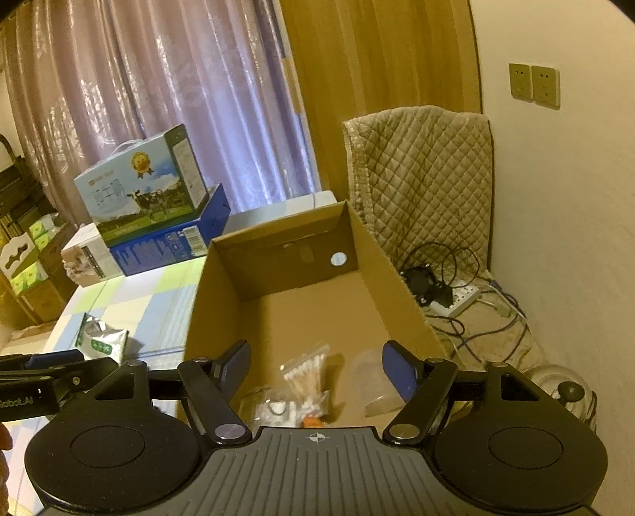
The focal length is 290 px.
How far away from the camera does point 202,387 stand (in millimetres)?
75

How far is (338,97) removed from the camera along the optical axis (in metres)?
0.631

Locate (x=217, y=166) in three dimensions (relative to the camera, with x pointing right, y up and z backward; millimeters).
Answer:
(-548, 591, -1490)

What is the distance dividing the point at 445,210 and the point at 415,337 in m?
0.613

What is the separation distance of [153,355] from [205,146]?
52.18 inches

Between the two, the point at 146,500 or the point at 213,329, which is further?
the point at 213,329

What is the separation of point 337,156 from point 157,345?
23.78 inches

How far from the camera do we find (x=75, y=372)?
0.125 metres

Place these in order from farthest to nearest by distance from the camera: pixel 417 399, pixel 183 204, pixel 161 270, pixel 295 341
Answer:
pixel 161 270 → pixel 183 204 → pixel 295 341 → pixel 417 399

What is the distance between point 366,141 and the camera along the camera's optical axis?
0.649 meters

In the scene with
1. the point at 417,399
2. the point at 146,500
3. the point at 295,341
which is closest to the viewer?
the point at 146,500

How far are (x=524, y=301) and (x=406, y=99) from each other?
2.093 ft

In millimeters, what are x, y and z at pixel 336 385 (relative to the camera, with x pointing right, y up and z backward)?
(23, -132, -338)

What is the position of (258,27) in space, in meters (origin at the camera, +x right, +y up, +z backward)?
(-0.283, 1.185, -1.033)

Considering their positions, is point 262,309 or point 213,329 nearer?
point 213,329

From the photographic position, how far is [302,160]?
4.903ft

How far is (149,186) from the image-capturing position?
0.531 meters

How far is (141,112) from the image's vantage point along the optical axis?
3.947ft

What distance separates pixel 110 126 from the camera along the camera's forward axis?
1.227m

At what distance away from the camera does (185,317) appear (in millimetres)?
494

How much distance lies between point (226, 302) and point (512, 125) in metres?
0.757

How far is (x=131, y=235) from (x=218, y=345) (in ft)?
1.453

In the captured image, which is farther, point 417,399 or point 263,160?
point 263,160
